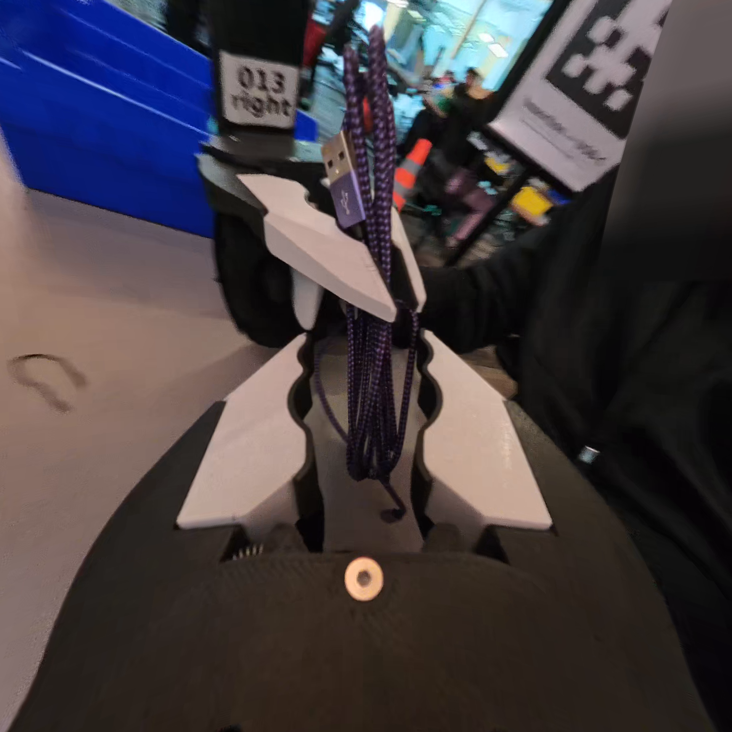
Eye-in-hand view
the spot at (583, 493) observed depth: 0.066 metres.
range the spot at (474, 37) to the spot at (266, 509): 6.593 metres.
farther-by the spot at (474, 37) vs the spot at (720, 714): 4.157 metres.
front-most of the spot at (344, 575), the spot at (458, 46): The spot at (344, 575).
the spot at (500, 483) observed depth: 0.068 metres.
